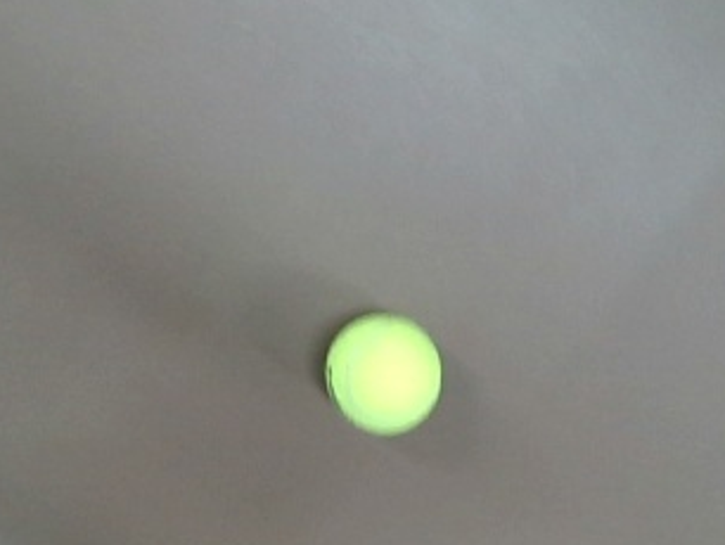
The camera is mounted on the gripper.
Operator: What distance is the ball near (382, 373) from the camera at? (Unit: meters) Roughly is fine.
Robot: Roughly 0.48 meters from the viewpoint.
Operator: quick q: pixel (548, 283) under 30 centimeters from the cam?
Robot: no
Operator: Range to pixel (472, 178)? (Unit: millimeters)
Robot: Its depth is about 487 millimeters.
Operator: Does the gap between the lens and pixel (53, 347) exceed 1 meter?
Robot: no
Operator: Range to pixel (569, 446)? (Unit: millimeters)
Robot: Around 527 millimeters.
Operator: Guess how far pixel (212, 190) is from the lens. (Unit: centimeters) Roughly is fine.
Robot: I'd estimate 48 centimeters.
